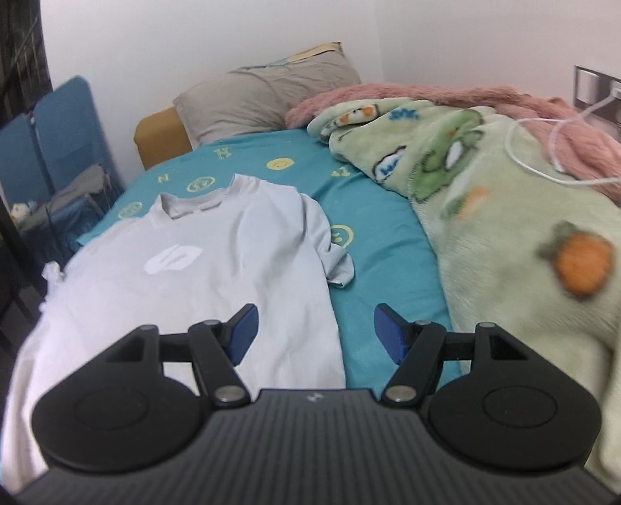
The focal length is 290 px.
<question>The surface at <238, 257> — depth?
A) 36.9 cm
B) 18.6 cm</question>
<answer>A</answer>
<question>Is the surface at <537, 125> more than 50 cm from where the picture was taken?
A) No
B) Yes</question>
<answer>A</answer>
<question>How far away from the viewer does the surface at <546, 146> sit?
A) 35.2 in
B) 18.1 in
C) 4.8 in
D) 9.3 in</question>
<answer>D</answer>
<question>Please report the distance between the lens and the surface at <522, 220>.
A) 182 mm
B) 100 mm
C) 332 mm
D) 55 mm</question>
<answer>A</answer>
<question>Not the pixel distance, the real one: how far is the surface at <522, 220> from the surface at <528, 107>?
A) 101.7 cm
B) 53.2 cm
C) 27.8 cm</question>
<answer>C</answer>
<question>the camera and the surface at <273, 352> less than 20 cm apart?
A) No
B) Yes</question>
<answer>A</answer>
